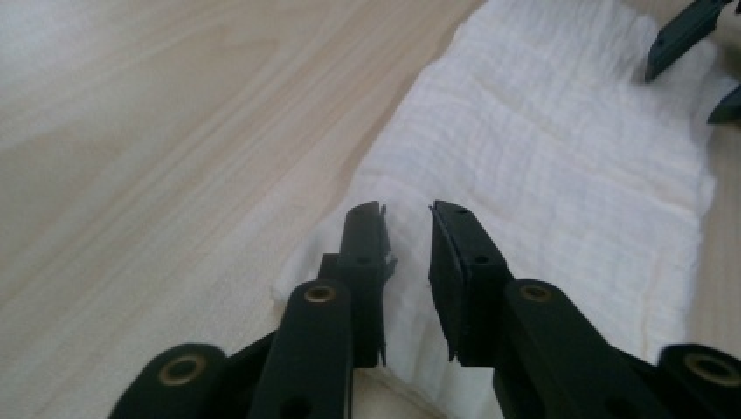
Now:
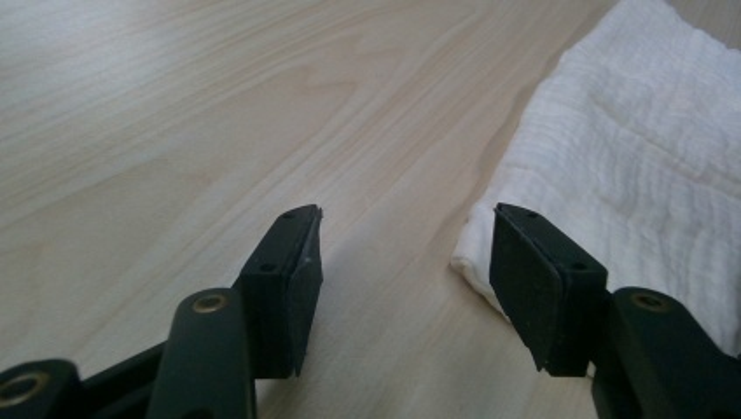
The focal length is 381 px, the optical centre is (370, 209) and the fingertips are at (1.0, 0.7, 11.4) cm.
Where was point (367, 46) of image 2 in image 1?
[289, 2]
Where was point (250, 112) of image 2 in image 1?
[163, 76]
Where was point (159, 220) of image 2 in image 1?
[65, 194]
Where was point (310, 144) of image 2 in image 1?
[228, 106]
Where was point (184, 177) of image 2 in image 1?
[90, 148]
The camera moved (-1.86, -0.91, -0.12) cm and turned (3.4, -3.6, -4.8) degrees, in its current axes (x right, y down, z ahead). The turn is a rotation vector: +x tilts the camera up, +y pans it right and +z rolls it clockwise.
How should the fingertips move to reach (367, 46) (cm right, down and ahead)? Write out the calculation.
Match in image 1: (289, 2)
Lens distortion: small
With the camera's turn undone = (289, 2) rotated by (-3.4, 3.6, 4.8) degrees = (332, 27)
Parallax in x = 332 - 367 = -35 px
Pixels from centre = 332 - 370 = -38 px
Depth = (focal length * move right - pixels from centre * move ahead) / parallax = (381 * (-1.86) - (-38) * (-0.12)) / (-35) = (-708.66 - 4.56) / (-35) = -713.22 / (-35) = 20.4 cm
Right of the camera = (x - centre x) * depth / focal length = (367 - 370) * 20.4 / 381 = -0.2 cm
Down from the camera = (y - centre y) * depth / focal length = (46 - 209) * 20.4 / 381 = -8.7 cm
Offset = (right, down, depth) - fingertips = (-0.2, -8.7, 20.4) - (1.0, 0.7, 11.4) = (-1.2, -9.4, 9.0) cm
Between the fingers? no
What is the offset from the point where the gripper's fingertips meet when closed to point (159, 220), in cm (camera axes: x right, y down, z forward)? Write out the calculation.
Match in image 1: (65, 194)
Lens distortion: small
With the camera's turn undone = (65, 194) rotated by (-3.4, 3.6, 4.8) degrees = (104, 193)
Parallax in x = 104 - 159 = -55 px
Pixels from centre = 104 - 370 = -266 px
Depth = (focal length * move right - pixels from centre * move ahead) / parallax = (381 * (-1.86) - (-266) * (-0.12)) / (-55) = (-708.66 - 31.92) / (-55) = -740.58 / (-55) = 13.5 cm
Right of the camera = (x - centre x) * depth / focal length = (159 - 370) * 13.5 / 381 = -7.5 cm
Down from the camera = (y - centre y) * depth / focal length = (220 - 209) * 13.5 / 381 = 0.4 cm
Offset = (right, down, depth) - fingertips = (-7.5, 0.4, 13.5) - (1.0, 0.7, 11.4) = (-8.5, -0.3, 2.1) cm
Between the fingers? no
